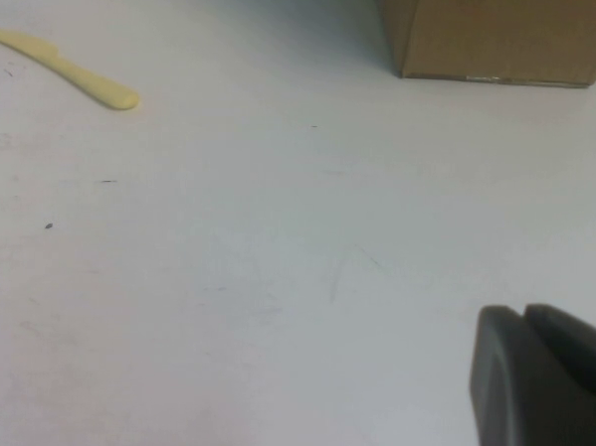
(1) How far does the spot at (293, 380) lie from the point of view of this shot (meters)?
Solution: 0.255
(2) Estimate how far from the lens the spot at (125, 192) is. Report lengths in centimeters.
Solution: 35.4
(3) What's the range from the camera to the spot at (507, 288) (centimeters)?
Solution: 30.7
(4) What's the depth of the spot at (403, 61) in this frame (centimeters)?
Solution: 46.9
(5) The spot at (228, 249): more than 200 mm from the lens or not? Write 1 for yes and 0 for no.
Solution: 1
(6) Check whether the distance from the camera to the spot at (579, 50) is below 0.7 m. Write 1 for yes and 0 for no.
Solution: 1
